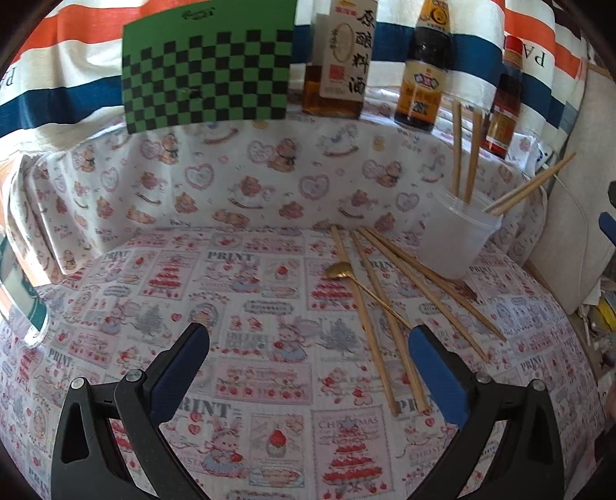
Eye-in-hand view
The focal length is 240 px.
Input: Determine whether the cup at (x=454, y=235) is positioned farther from the camera than the point at (x=152, y=380). Reply YES or NO.
Output: YES
Input: Tell me how much more distant the flat chopsticks at (x=365, y=319) is than the point at (x=438, y=431).
Output: 8.0 centimetres
Input: How far away does the spoon at (x=347, y=273) sit from the point where this was shot?
Output: 24.7 centimetres
Input: distance camera the point at (x=421, y=262)
Output: 28.4 centimetres
Input: In this image, is the point at (x=218, y=197) over 40 centimetres away from the camera? Reply YES or NO.
Output: NO
Input: Which is nearer to us in this shot, the point at (x=281, y=156) or the point at (x=258, y=224)?
Output: the point at (x=281, y=156)
Input: Estimate the real-world distance between the flat chopsticks at (x=365, y=319) and the spoon at (x=347, y=273).
Output: 5.8 centimetres
